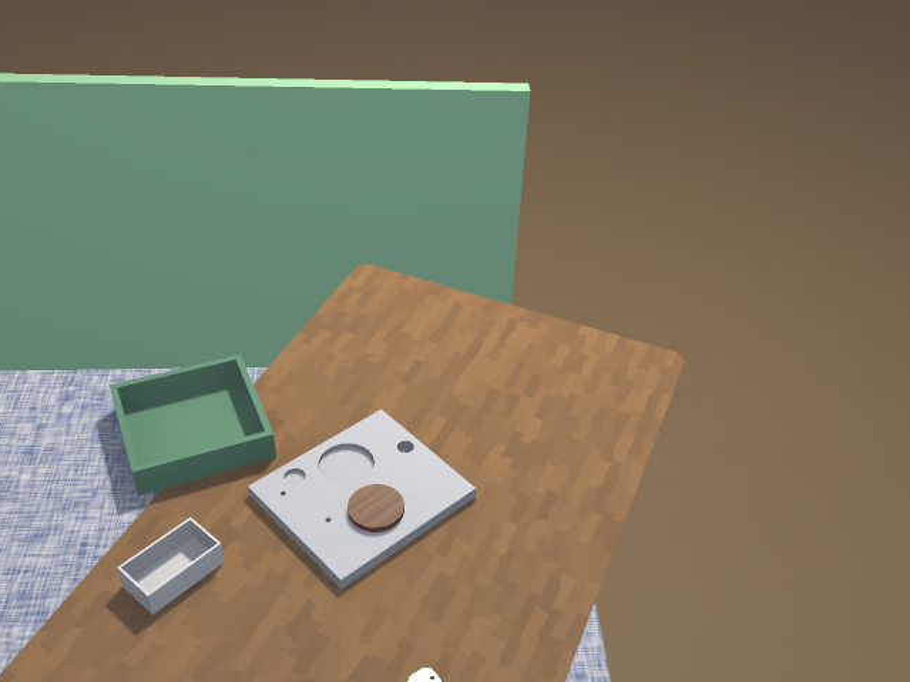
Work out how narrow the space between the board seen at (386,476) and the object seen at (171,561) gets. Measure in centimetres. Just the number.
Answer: 5.2
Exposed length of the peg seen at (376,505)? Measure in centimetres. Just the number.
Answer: 0.6
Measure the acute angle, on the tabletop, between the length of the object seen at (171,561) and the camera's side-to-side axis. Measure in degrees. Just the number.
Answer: 48
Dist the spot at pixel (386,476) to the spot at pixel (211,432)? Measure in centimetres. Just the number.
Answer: 16.8
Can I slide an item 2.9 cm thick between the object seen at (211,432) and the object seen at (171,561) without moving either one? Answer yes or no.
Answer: Yes.
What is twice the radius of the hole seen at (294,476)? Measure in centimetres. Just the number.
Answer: 1.8
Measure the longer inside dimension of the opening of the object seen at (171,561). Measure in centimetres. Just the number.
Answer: 6.3
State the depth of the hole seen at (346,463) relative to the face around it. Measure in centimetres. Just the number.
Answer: 0.6
